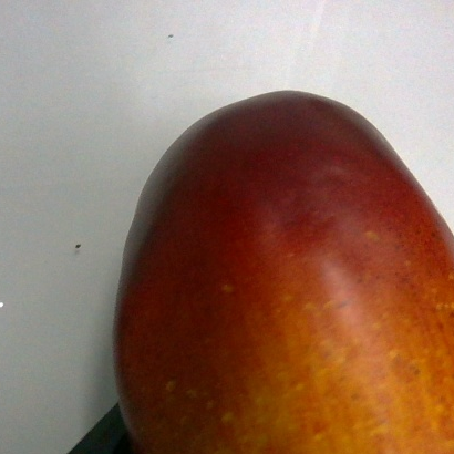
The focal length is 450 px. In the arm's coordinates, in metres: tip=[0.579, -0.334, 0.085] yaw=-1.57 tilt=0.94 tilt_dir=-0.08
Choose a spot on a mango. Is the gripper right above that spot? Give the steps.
Mango: pixel (320, 333)
Spot straight below the gripper: (303, 376)
Error right in the picture ~ -0.005 m, ignoring height (the point only appears right of the landing spot because of the viewpoint)
Error up in the picture ~ -0.002 m
Picture right, in the arm's axes = (cos(yaw), sin(yaw)) = (cos(-1.57), sin(-1.57)) = (0.001, -1.000)
Picture up, in the arm's axes = (-sin(yaw), cos(yaw)) = (1.000, 0.001)
Move = error right * picture right + error up * picture up = -0.005 * (0.001, -1.000) + (-0.002) * (1.000, 0.001) = (-0.002, 0.005) m
New position = tip + move = (0.579, -0.334) + (-0.002, 0.005) = (0.577, -0.329) m
Distance to move = sqrt((-0.002)**2 + 0.005**2) = 0.005 m
Lined up (within 0.02 m)? 0.005 < 0.02, so yes
